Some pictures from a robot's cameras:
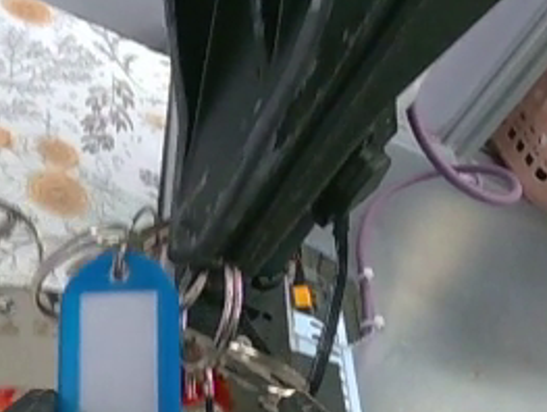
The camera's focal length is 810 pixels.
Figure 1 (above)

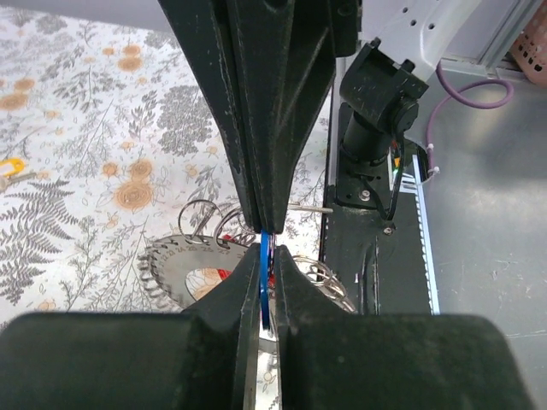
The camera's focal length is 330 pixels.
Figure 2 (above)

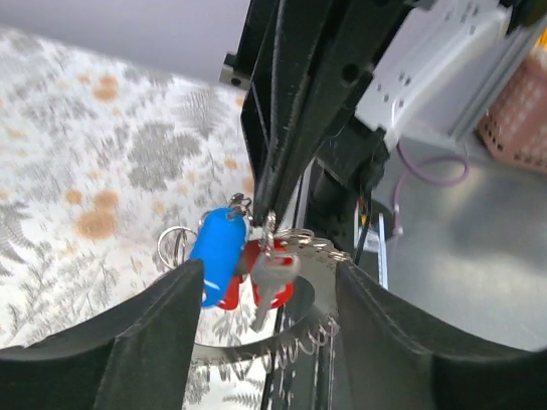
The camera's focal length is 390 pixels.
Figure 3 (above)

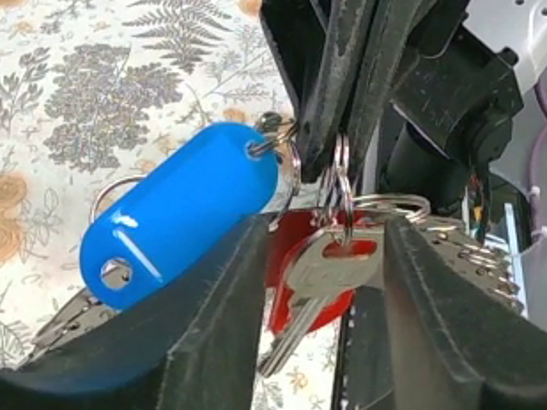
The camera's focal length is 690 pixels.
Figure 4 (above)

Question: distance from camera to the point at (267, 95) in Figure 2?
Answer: 100mm

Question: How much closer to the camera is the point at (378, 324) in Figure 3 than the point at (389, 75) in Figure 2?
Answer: 257mm

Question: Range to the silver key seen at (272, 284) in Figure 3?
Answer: 202mm

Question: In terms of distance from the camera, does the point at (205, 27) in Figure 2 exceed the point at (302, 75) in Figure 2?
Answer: no

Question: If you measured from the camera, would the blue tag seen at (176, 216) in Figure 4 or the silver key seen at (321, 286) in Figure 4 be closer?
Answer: the blue tag

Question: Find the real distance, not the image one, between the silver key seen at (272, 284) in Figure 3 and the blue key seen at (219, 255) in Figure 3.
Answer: 41mm

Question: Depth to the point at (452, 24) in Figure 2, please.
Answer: 322mm

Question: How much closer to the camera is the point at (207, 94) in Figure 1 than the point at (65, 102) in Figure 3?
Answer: 461mm

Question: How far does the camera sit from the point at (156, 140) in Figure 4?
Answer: 546mm

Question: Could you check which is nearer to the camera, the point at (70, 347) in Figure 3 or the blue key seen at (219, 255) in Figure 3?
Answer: the point at (70, 347) in Figure 3

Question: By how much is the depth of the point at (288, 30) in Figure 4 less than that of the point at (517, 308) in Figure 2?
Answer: 171mm

